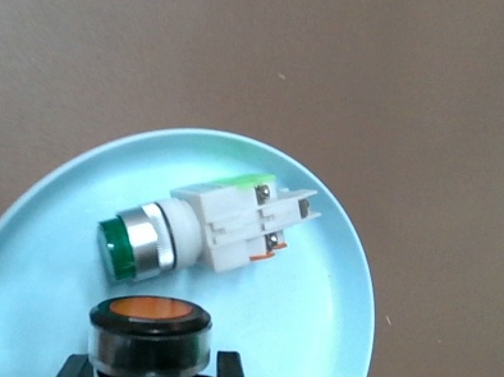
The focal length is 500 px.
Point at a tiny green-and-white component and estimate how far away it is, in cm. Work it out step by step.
Location: (224, 225)
Endpoints: (102, 249), (310, 207)
Size in the image = √((310 − 102)² + (249 − 207)²) = 212 px
Actual size ≈ 8.2 cm
Depth = focal length × actual size ÷ size in the image = 500 × 8.2 ÷ 212 = 19.3 cm
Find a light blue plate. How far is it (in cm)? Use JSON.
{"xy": [296, 312], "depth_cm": 23.6}
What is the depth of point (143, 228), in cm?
18.2
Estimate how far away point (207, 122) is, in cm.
21.5
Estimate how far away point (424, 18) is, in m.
0.248
